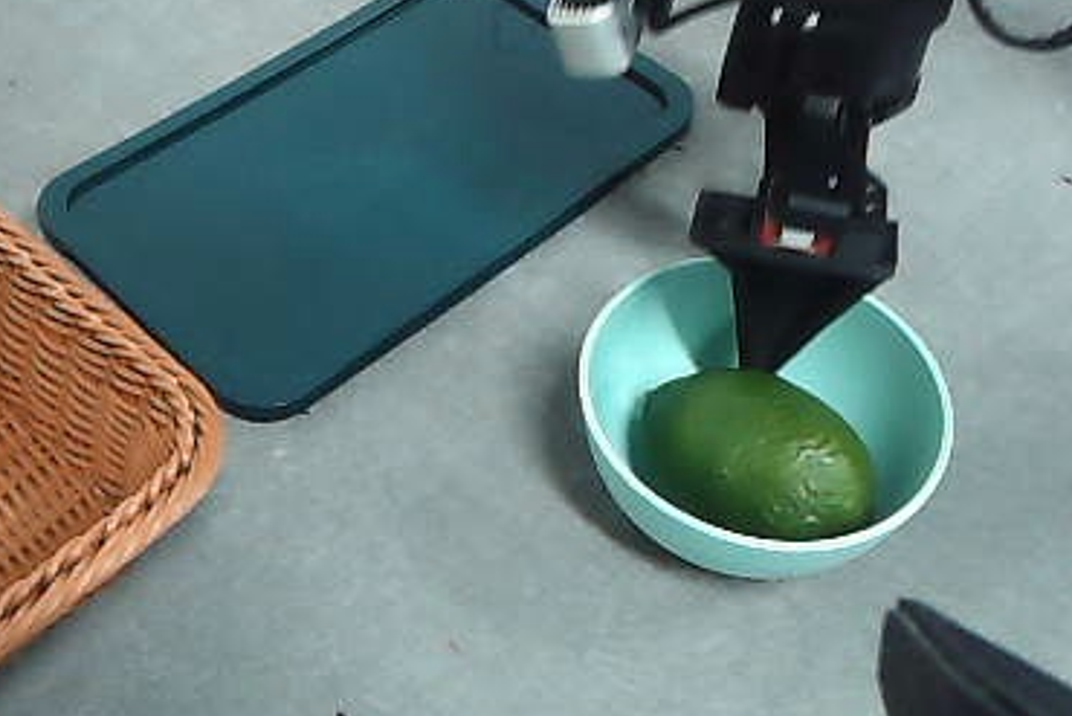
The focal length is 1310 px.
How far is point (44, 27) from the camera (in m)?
0.624
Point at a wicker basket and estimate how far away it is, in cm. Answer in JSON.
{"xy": [7, 473], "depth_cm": 45.9}
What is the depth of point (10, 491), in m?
0.455
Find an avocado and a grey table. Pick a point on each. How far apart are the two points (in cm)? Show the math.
Avocado: at (757, 453), depth ≈ 43.8 cm
Grey table: at (409, 647), depth ≈ 43.2 cm
Difference across the image ≈ 13.2 cm
Depth difference = 43.8 - 43.2 = 0.6 cm
Distance = √(difference across the image² + depth difference²) = √(13.2² + 0.6²) = 13.2 cm
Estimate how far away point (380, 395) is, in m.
0.495
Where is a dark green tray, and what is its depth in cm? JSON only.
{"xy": [366, 186], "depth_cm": 55.2}
